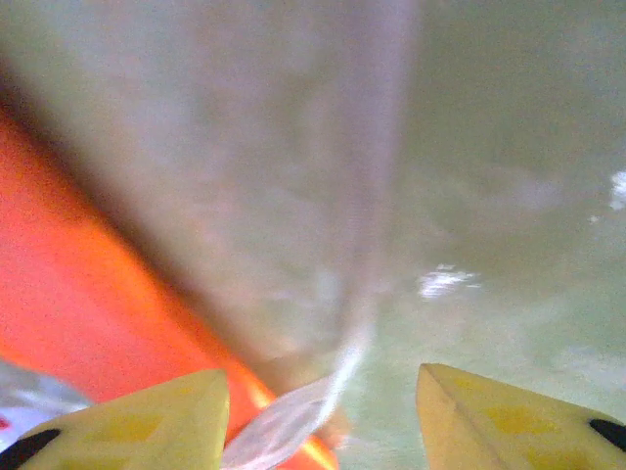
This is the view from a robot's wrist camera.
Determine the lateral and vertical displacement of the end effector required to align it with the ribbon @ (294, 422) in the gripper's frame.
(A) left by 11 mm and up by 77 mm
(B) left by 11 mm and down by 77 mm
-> B
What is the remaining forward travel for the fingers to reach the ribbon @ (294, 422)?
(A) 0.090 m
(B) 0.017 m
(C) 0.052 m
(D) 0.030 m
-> C
